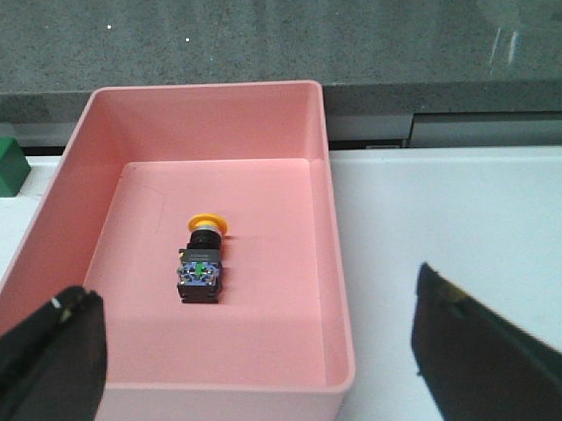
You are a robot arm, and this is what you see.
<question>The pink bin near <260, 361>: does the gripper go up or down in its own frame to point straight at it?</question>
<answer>Down.</answer>
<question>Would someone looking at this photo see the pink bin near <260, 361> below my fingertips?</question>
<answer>Yes.</answer>
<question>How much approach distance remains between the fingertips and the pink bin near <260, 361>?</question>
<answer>21.6 cm forward.</answer>
